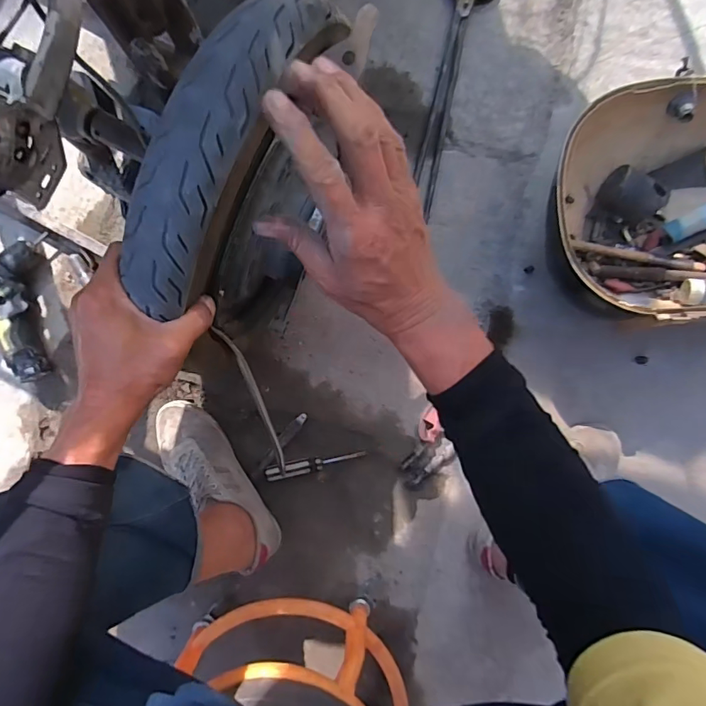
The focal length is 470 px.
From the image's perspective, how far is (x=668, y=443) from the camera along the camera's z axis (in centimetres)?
74.4

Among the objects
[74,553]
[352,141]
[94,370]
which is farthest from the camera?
[94,370]

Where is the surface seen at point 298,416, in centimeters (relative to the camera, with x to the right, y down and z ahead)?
(-8.6, 9.9, 73.5)

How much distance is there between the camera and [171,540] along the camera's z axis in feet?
1.735

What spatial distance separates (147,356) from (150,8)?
265 mm

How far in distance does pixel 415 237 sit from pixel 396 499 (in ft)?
1.720

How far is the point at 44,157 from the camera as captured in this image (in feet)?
1.390

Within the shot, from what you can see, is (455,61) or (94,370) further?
(455,61)

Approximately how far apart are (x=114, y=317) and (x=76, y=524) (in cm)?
15.0

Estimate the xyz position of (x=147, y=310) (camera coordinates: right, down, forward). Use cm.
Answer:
(-15.9, -3.3, 36.4)

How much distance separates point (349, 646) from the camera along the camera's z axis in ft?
2.021

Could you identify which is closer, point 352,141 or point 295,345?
point 352,141

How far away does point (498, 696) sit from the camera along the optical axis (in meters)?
0.726

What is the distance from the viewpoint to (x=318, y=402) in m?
0.737

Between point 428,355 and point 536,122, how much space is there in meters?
0.610

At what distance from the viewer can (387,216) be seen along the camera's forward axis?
0.292 metres

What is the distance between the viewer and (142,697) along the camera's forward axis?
0.384 meters

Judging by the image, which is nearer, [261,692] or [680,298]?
[261,692]

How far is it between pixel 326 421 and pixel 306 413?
3.4cm

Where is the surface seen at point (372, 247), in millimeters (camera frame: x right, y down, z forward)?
(12, -65, 290)

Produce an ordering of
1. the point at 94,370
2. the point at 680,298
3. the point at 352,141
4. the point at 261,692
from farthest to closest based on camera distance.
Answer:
the point at 680,298 → the point at 261,692 → the point at 94,370 → the point at 352,141

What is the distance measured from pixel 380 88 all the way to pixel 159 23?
49.1cm

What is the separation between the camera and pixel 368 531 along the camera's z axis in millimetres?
735
